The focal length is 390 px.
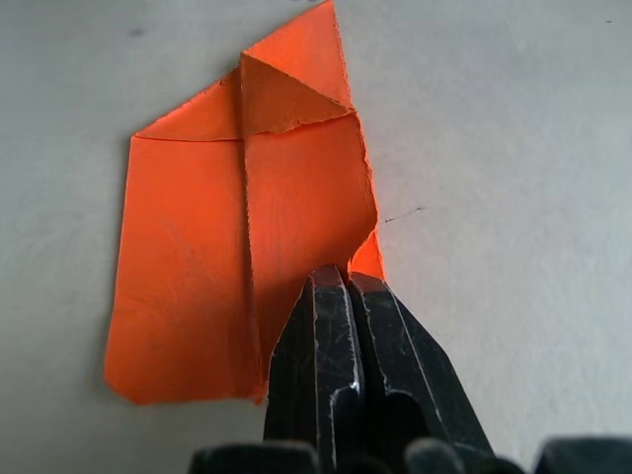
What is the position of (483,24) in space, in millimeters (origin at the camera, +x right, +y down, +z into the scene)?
(70, -89, 162)

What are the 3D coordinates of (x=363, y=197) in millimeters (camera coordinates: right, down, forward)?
(14, -11, 118)

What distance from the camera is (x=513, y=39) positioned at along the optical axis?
15.9 centimetres

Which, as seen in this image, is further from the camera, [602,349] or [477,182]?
[477,182]

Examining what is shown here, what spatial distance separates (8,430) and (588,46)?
0.231 metres

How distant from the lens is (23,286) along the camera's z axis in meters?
0.099

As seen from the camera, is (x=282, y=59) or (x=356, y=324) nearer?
(x=356, y=324)

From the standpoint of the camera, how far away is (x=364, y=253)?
111 millimetres

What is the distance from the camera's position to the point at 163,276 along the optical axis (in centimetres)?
10.3

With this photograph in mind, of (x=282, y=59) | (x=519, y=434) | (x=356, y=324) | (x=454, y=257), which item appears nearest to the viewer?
(x=356, y=324)

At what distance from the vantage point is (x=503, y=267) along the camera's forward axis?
11.4 centimetres

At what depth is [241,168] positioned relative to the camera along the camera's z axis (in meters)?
0.121

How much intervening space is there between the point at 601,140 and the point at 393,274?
9.8 centimetres

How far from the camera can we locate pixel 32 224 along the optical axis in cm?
10.7

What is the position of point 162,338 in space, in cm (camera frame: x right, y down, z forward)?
(-3.9, 2.6, 9.6)

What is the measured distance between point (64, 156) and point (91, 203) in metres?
0.020

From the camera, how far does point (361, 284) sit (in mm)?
90

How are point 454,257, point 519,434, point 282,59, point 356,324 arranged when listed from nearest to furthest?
point 356,324
point 519,434
point 454,257
point 282,59

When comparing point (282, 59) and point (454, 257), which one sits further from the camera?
point (282, 59)

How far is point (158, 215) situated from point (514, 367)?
0.106m

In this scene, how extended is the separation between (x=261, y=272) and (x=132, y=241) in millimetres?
37

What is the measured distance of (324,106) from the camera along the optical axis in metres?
0.129

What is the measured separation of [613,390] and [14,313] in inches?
6.13
